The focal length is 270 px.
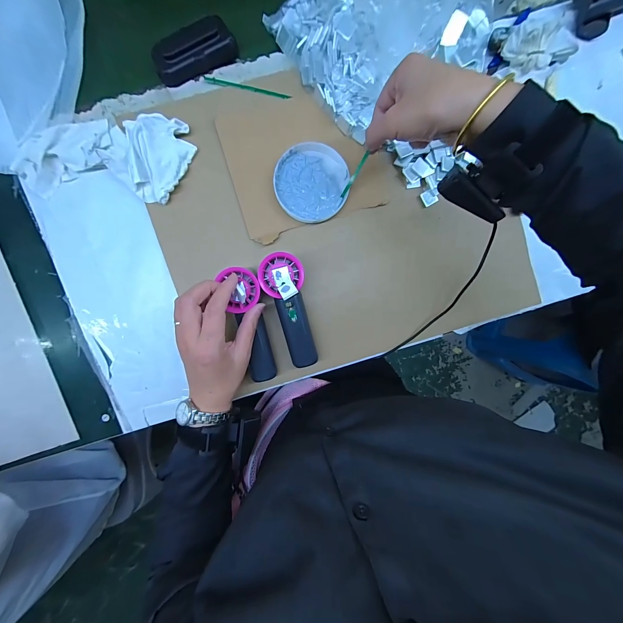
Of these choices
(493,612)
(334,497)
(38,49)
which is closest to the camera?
(493,612)

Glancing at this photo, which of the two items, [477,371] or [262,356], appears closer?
[262,356]

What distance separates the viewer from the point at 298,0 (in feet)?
1.16

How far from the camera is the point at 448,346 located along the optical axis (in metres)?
1.16

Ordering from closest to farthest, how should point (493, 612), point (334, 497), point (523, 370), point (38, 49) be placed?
point (493, 612) < point (334, 497) < point (38, 49) < point (523, 370)

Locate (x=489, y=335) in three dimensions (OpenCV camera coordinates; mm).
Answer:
(726, 97, 1096)

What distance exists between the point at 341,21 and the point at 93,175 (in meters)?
0.38

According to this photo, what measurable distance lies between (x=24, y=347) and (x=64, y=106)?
33.4 cm

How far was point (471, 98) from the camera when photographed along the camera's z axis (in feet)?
0.70

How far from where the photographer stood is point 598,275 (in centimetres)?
24.0

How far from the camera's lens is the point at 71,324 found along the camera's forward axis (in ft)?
1.24

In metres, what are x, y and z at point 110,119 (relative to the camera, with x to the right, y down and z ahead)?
(-0.271, -0.259, 0.361)

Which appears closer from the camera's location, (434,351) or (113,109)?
(113,109)

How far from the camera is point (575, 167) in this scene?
20.3cm

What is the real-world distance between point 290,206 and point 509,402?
133.4cm

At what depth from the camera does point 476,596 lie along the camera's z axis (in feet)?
0.43

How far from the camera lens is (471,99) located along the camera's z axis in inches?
8.39

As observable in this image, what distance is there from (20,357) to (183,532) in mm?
335

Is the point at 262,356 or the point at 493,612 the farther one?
the point at 262,356

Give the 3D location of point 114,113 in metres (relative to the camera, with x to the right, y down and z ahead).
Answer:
(-0.265, -0.266, 0.362)

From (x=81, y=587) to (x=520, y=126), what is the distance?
2057 mm

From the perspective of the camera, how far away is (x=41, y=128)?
34.4 centimetres

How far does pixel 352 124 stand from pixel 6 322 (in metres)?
0.55
